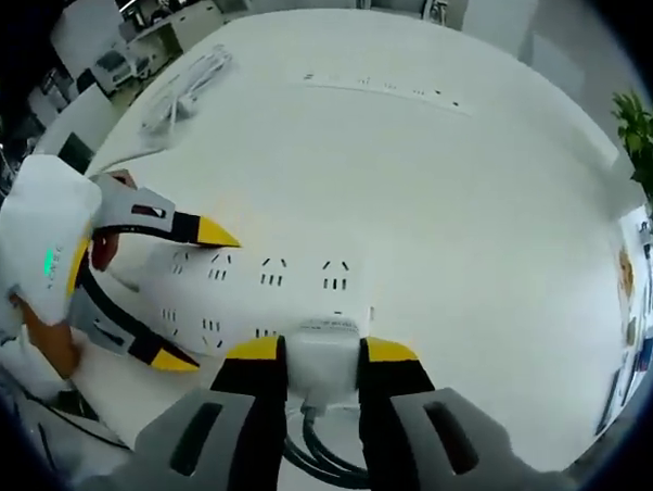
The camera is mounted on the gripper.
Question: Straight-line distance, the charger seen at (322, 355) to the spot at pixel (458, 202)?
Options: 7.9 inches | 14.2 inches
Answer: 7.9 inches

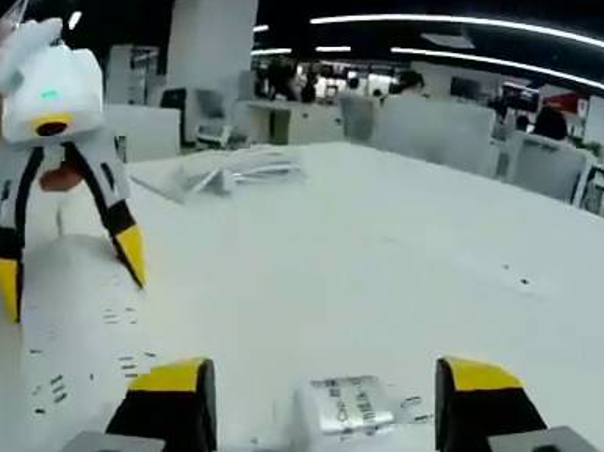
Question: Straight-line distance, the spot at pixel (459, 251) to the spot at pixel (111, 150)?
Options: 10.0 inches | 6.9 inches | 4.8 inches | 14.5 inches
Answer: 14.5 inches

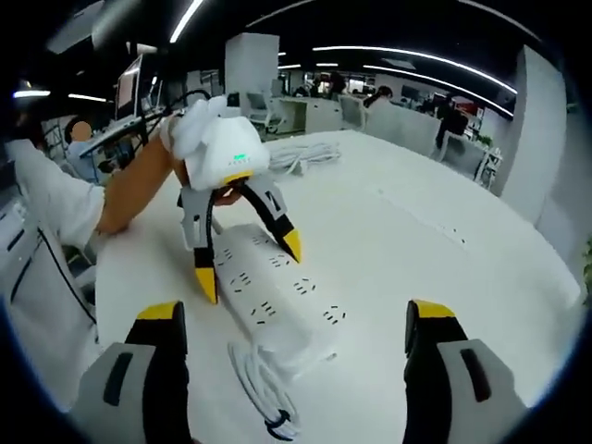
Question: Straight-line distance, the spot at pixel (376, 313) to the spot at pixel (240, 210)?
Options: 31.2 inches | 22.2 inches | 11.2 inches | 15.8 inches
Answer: 11.2 inches

